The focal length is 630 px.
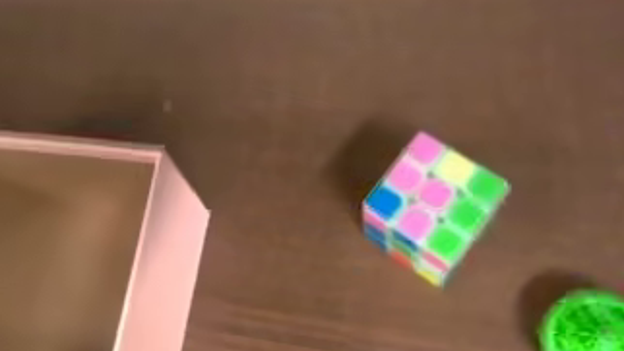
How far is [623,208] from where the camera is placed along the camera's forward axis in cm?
40.2

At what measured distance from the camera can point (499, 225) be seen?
1.324 ft

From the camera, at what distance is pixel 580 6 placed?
45.6cm

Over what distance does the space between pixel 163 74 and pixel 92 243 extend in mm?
139

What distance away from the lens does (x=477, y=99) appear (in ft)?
1.432

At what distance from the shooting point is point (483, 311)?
0.385m

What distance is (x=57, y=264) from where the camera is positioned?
1.370 feet

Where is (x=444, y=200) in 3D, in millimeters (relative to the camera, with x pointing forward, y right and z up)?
(355, 70, -14)

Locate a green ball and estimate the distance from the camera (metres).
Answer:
(599,336), 0.350 metres

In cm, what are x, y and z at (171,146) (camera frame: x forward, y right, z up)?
(44.5, -10.2, 2.1)

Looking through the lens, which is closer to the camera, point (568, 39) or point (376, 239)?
point (376, 239)

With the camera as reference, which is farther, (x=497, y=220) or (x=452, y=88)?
(x=452, y=88)

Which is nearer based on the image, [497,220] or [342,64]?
[497,220]

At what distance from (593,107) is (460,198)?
5.28 inches

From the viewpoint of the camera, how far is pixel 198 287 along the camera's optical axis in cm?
40.4

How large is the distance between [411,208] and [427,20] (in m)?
0.170

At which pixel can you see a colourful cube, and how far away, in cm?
(435,202), 35.5 cm

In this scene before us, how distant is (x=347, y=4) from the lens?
47.6 cm

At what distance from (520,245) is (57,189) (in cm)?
29.6
